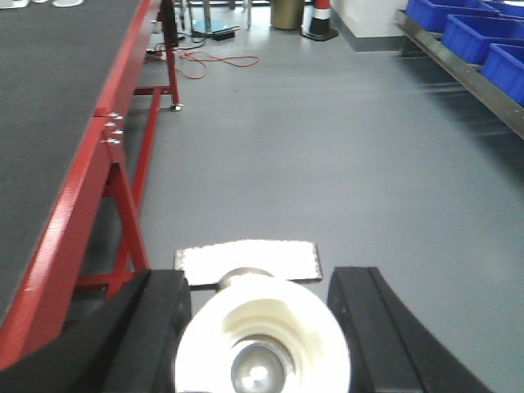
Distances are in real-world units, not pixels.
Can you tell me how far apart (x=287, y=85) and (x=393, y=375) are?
269.0 cm

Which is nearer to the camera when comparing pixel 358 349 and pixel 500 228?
pixel 358 349

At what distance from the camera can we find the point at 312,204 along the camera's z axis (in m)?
1.784

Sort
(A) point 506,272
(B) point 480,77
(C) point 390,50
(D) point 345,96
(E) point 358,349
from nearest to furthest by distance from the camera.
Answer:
(E) point 358,349 → (A) point 506,272 → (B) point 480,77 → (D) point 345,96 → (C) point 390,50

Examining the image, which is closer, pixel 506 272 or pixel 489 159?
pixel 506 272

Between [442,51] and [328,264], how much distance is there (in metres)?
1.549

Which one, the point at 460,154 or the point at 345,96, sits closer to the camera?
the point at 460,154

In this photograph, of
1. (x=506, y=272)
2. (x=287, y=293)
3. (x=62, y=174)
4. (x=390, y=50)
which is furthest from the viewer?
(x=390, y=50)

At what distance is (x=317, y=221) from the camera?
1.701 meters

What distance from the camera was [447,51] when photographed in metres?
2.278

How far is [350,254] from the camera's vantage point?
5.135 ft

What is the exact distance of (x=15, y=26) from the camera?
102.8cm

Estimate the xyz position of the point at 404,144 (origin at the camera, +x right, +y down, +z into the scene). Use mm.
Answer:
(821, -180, 2159)

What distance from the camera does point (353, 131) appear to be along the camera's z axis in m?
2.249

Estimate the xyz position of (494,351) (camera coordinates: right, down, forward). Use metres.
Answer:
(0.759, 0.543, 1.261)

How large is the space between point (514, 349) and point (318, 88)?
1.837 meters

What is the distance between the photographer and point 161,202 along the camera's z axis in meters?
1.785

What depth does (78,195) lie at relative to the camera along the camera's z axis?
0.646 m

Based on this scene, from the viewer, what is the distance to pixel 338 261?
1.528m

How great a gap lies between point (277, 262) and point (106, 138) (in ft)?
2.121

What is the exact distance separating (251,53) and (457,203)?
6.263 ft

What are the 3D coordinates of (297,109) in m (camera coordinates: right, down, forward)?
(0.281, -0.411, 2.433)

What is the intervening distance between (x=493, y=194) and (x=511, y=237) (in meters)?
0.272
